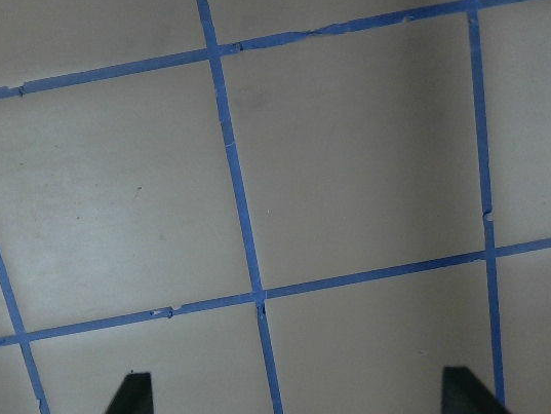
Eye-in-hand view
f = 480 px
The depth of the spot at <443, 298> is 50.6 cm.
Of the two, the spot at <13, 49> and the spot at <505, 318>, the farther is the spot at <505, 318>.
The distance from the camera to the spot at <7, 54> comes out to 41.9 cm.
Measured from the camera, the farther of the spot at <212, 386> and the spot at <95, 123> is the spot at <212, 386>.
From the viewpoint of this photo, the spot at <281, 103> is 44.7 cm away.
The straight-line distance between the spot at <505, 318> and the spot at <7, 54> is 55.8 cm.
